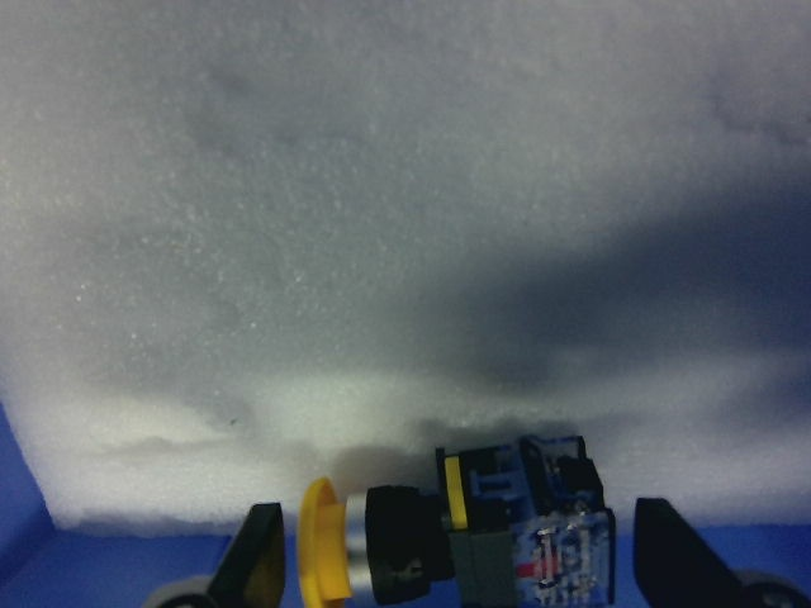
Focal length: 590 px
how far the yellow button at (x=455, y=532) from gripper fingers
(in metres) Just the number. 0.019
